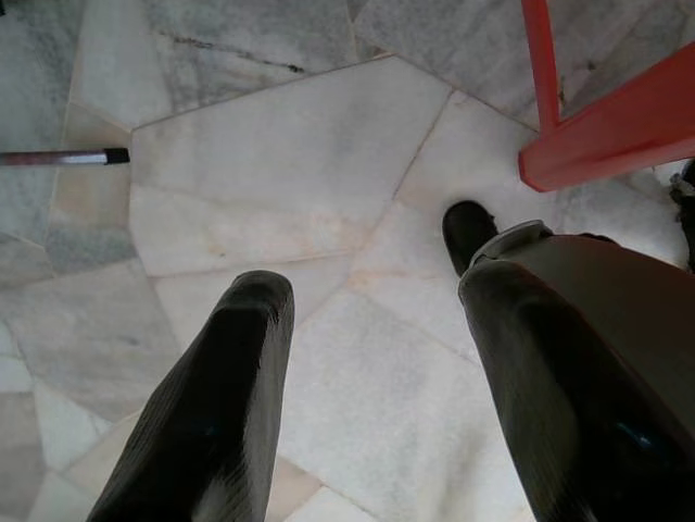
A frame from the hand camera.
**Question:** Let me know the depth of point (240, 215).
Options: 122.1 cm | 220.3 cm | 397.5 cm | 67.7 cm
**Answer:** 67.7 cm

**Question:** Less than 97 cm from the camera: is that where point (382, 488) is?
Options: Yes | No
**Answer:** Yes

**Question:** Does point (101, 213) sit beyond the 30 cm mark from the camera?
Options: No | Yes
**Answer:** Yes

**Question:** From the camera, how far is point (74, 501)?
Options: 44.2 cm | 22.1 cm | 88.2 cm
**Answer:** 88.2 cm

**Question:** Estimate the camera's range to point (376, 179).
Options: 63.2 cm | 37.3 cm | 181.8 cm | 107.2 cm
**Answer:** 63.2 cm

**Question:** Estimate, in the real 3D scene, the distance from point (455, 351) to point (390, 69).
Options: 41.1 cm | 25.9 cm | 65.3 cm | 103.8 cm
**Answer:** 41.1 cm

